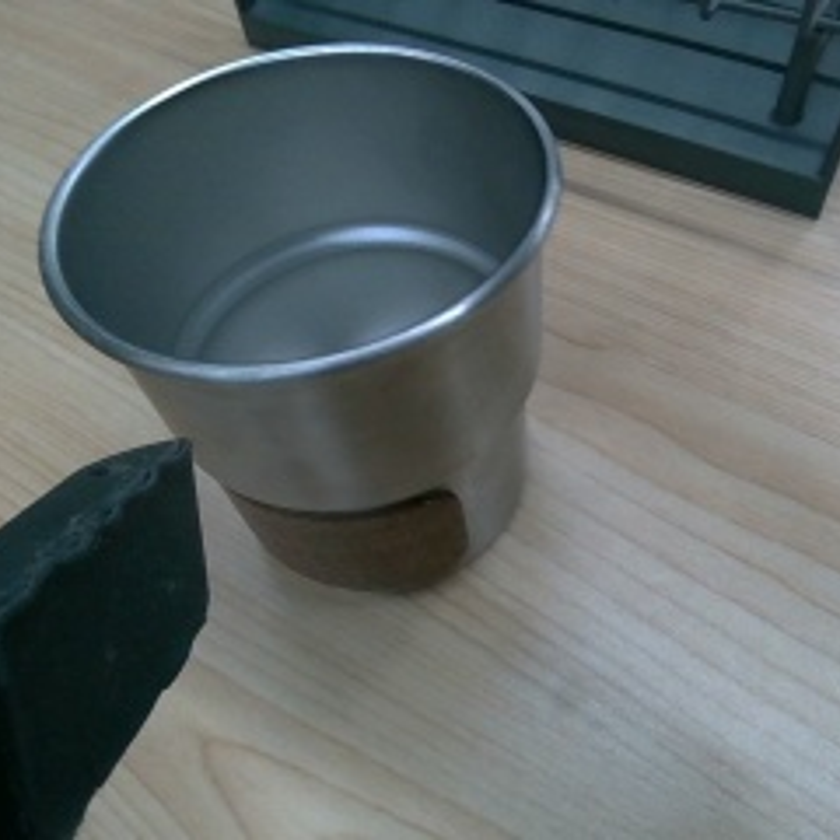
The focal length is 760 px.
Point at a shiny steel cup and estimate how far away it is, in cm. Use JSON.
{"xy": [299, 218], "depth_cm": 16.1}
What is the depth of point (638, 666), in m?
0.153
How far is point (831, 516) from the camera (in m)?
0.170
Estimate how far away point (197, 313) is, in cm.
15.4
